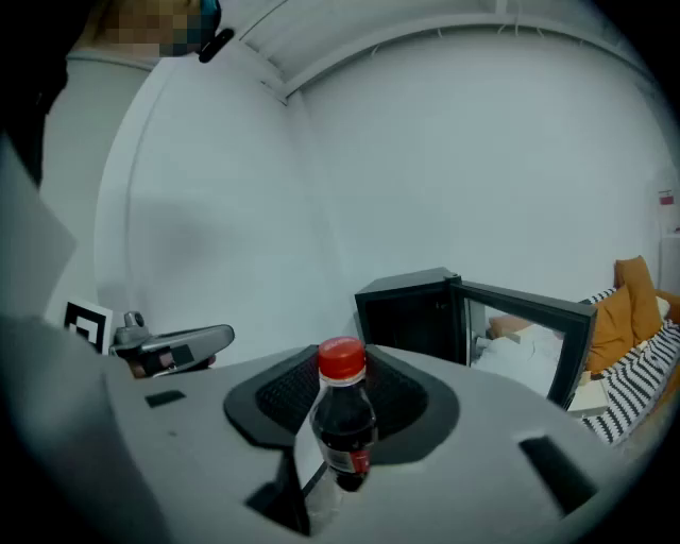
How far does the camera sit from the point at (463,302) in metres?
0.397
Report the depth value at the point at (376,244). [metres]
0.872
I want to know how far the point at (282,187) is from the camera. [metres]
0.825
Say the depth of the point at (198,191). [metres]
0.423
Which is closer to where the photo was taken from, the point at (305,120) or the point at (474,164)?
point at (474,164)
